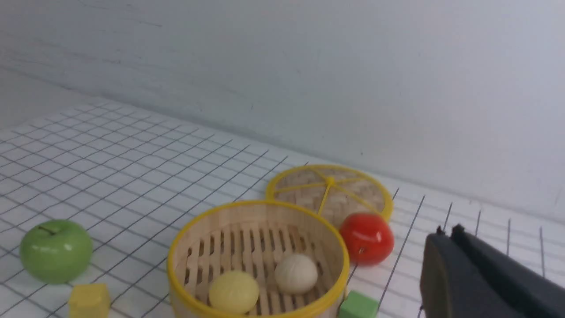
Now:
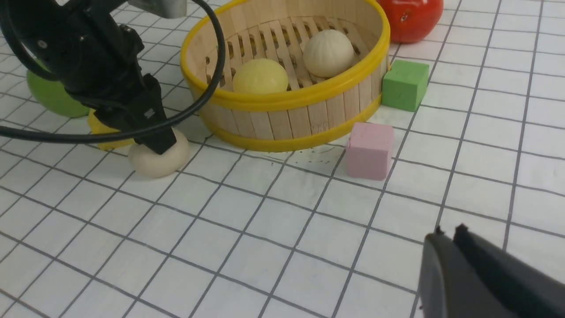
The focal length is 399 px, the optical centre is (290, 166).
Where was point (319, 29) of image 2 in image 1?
[291, 240]
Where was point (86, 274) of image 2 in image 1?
out of view
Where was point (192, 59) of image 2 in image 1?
[177, 254]
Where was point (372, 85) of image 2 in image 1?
[330, 313]
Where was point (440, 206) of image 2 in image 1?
out of view
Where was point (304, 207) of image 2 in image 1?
out of view
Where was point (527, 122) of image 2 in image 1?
out of view
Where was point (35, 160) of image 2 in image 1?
out of view
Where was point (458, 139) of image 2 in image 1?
out of view
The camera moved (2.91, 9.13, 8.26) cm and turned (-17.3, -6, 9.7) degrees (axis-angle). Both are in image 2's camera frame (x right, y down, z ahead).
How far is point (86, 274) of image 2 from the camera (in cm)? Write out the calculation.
Match in image 1: out of view, so can't triangulate
Depth ~ 33.1 cm
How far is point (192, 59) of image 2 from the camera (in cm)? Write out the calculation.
Match in image 1: (177, 254)
Lens distortion: small
Corrected for the turn = (177, 254) rotated by (17.3, 6, -9.7) degrees = (229, 145)
Parallax in y = 145 - 59 = 86 px
Pixels from centre = 145 - 166 = -21 px
Depth = (focal length * move down - pixels from centre * move ahead) / parallax = (399 * 9.13 - (-21) * 8.26) / 86 = (3642.87 - (-173.46)) / 86 = 3816.33 / 86 = 44.4 cm
